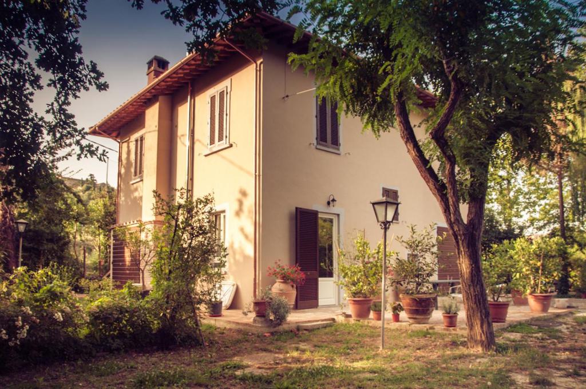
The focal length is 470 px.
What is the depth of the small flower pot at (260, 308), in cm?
779.7
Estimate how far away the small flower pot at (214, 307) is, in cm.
856.2
